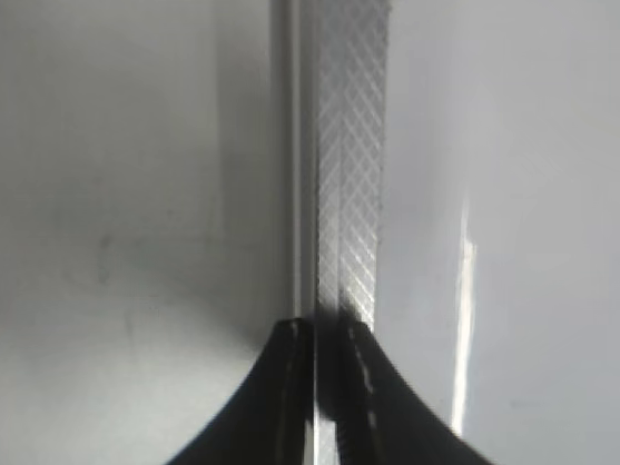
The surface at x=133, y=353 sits 124 mm from the camera.
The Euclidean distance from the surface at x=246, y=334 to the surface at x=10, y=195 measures 60 mm.
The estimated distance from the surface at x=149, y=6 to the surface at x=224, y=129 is 27 mm.
